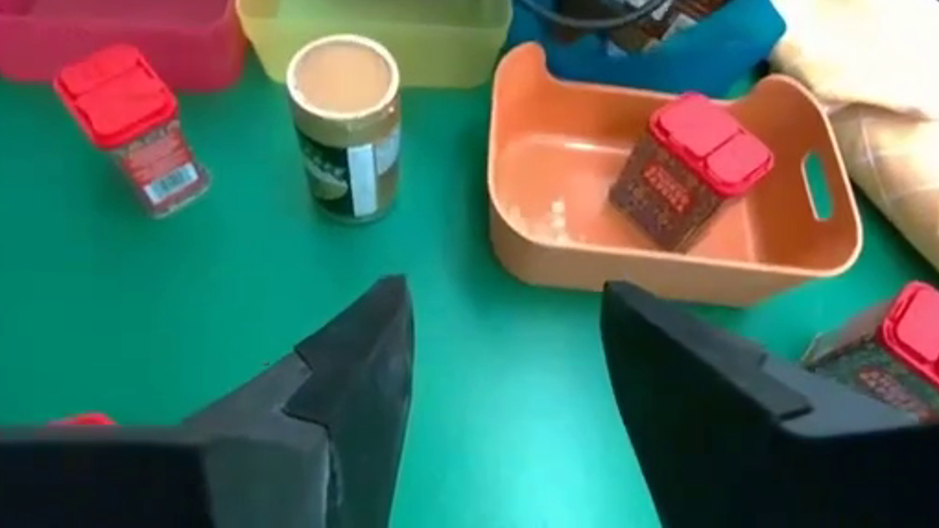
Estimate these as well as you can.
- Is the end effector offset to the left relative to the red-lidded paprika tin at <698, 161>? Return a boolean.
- True
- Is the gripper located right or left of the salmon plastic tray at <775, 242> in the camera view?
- Left
